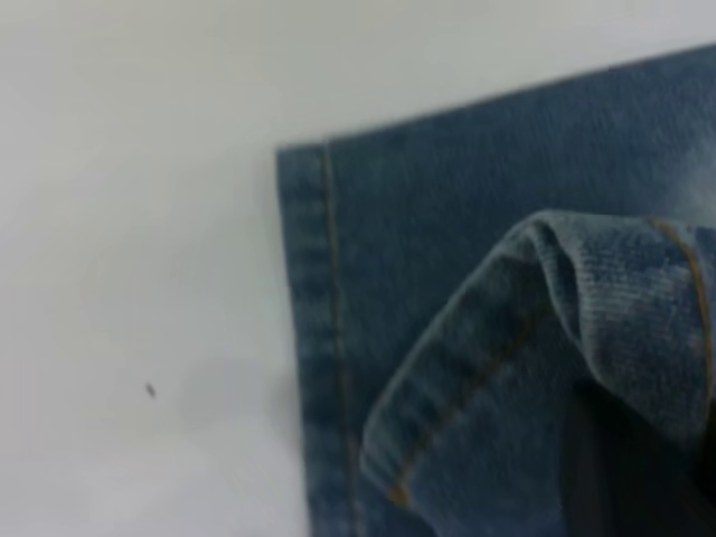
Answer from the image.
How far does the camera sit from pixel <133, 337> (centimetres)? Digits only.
21.5

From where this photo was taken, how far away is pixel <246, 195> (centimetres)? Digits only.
22.7

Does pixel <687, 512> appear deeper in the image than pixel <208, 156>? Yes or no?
no

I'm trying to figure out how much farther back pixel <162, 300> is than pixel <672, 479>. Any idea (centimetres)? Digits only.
12.5

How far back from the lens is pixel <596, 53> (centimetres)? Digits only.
23.9

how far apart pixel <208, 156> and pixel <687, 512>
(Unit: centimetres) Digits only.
18.7

